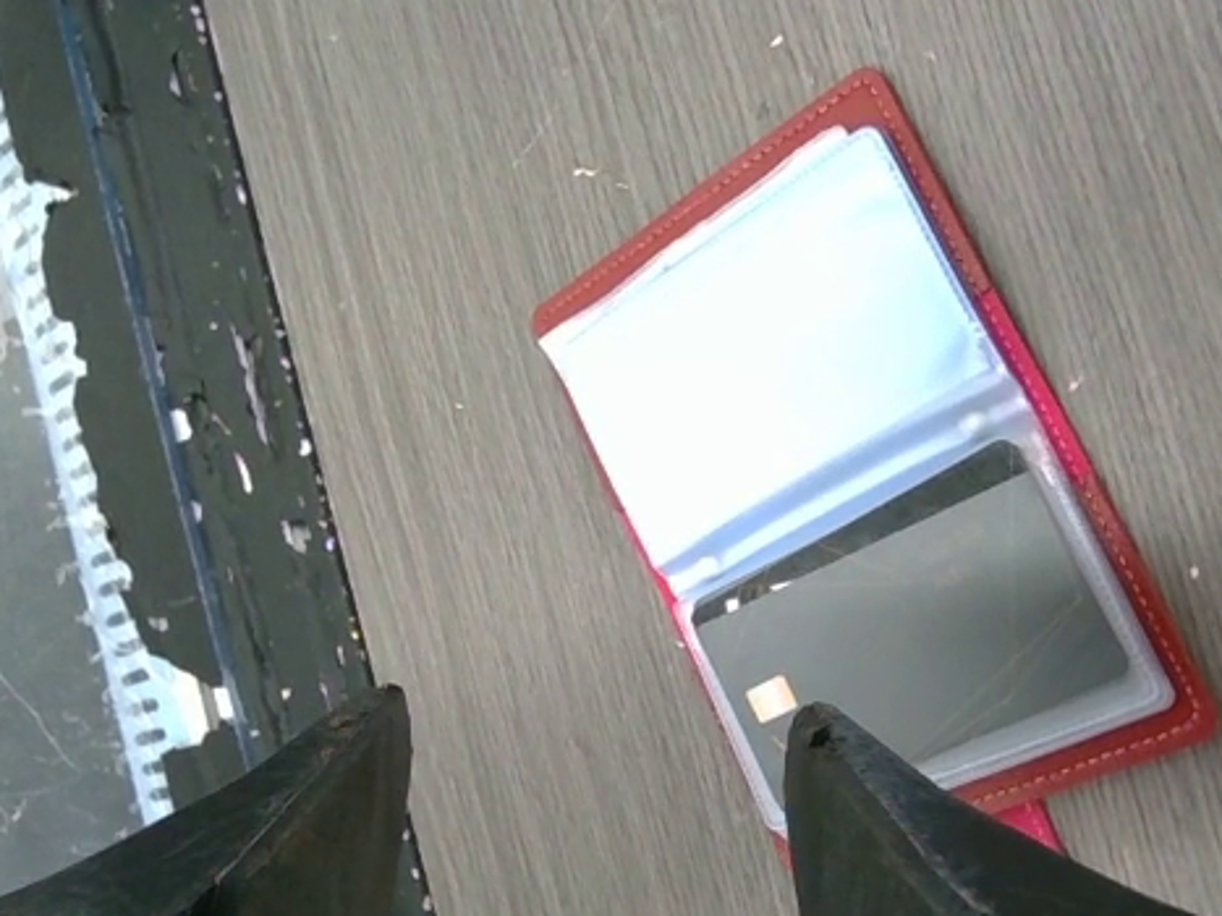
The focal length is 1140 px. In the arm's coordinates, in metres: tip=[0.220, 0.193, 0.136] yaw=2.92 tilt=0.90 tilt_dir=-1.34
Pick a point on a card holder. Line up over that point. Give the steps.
Card holder: at (885, 548)
Going straight down, the gripper lands at: (859, 626)
Gap right in the picture ≈ 0.006 m
Gap up in the picture ≈ 0.017 m
Picture right, in the arm's axes = (cos(yaw), sin(yaw)) = (cos(2.92), sin(2.92)) = (-0.976, 0.220)
Picture up, in the arm's axes = (-sin(yaw), cos(yaw)) = (-0.220, -0.976)
Move = gap right × picture right + gap up × picture up = 0.006 × (-0.976, 0.220) + 0.017 × (-0.220, -0.976) = (-0.010, -0.015) m
Target = tip + move = (0.220, 0.193) + (-0.010, -0.015) = (0.210, 0.178) m
Distance to move = √((-0.010)² + (-0.015)²) = 0.018 m
Lined up to begin with (within 0.02 m)? 0.018 < 0.02, so yes
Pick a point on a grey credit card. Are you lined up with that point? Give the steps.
Grey credit card: at (925, 621)
Going straight down, the gripper lands at: (859, 626)
Gap right in the picture ≈ 0.015 m
Gap up in the picture ≈ 0.001 m
Picture right, in the arm's axes = (cos(yaw), sin(yaw)) = (cos(2.92), sin(2.92)) = (-0.976, 0.220)
Picture up, in the arm's axes = (-sin(yaw), cos(yaw)) = (-0.220, -0.976)
Move = gap right × picture right + gap up × picture up = 0.015 × (-0.976, 0.220) + 0.001 × (-0.220, -0.976) = (-0.015, 0.002) m
Target = tip + move = (0.220, 0.193) + (-0.015, 0.002) = (0.205, 0.195) m
Distance to move = √((-0.015)² + 0.002²) = 0.015 m
Lined up (within 0.02 m)? 0.015 < 0.02, so yes
